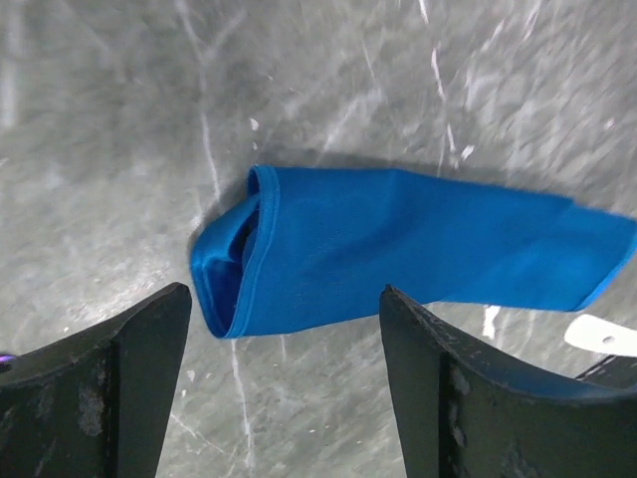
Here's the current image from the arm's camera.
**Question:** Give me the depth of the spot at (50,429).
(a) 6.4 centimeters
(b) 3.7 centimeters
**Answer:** a

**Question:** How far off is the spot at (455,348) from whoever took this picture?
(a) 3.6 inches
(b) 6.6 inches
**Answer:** a

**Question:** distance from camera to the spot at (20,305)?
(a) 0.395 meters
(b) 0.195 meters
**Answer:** b

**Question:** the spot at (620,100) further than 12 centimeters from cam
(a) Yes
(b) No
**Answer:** a

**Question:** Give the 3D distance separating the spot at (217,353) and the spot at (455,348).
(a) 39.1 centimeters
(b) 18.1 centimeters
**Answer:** b

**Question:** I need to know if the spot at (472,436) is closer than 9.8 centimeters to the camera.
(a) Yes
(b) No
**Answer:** a

